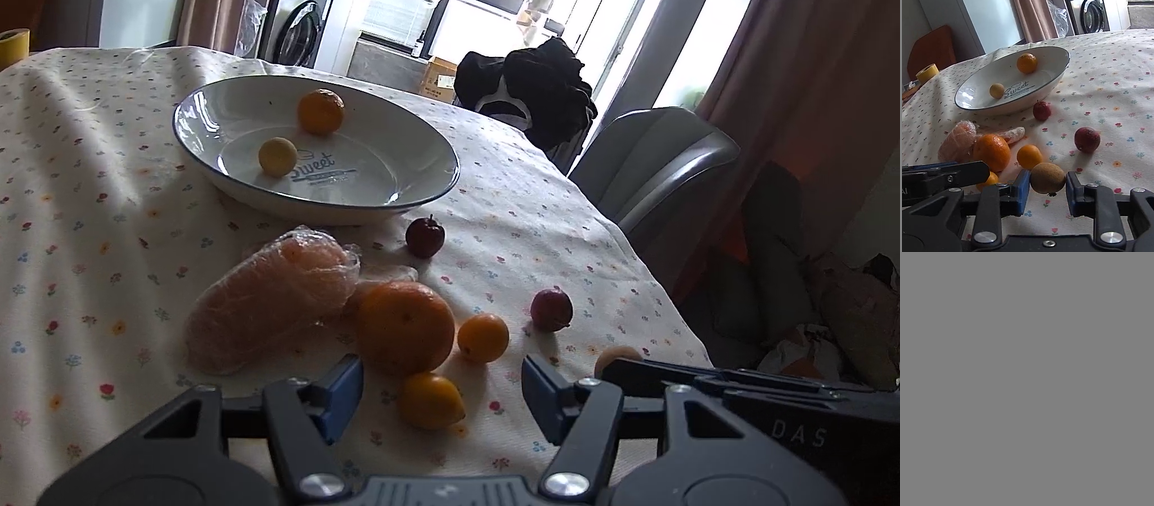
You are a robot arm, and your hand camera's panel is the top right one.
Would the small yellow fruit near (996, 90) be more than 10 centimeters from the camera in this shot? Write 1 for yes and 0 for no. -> 1
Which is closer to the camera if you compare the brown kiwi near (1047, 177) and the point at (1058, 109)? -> the brown kiwi near (1047, 177)
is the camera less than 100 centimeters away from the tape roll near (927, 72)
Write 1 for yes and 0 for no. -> 1
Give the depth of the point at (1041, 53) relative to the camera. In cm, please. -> 39.7 centimeters
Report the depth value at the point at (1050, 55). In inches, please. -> 14.8 inches
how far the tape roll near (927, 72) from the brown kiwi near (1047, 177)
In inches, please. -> 26.1 inches
